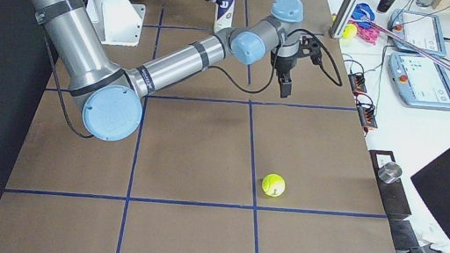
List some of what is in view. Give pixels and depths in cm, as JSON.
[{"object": "orange black circuit board", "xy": [357, 80], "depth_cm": 138.6}, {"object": "small metal cup", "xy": [390, 172], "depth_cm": 108.2}, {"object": "spare tennis ball on desk", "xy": [349, 31], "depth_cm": 154.9}]
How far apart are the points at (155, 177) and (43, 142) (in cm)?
41.6
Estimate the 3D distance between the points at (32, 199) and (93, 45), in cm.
64.5
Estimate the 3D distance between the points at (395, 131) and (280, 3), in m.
0.85
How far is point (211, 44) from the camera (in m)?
0.86
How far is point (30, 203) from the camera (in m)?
1.01
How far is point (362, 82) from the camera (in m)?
1.37
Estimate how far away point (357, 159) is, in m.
1.10
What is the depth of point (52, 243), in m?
0.94
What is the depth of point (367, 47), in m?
1.55
